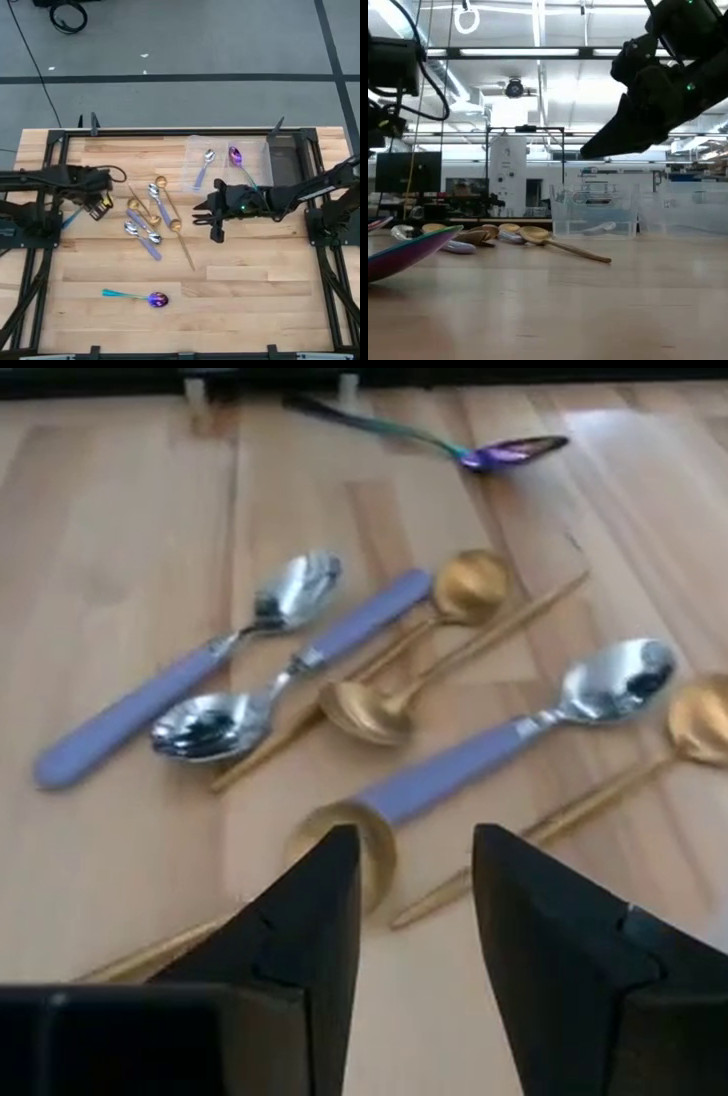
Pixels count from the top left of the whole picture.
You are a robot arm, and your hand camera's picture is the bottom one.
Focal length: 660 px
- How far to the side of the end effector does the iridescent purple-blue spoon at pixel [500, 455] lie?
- Laterally, the iridescent purple-blue spoon at pixel [500, 455] lies away from the gripper tips by 7.0 cm right.
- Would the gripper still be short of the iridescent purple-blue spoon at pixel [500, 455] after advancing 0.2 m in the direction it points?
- yes
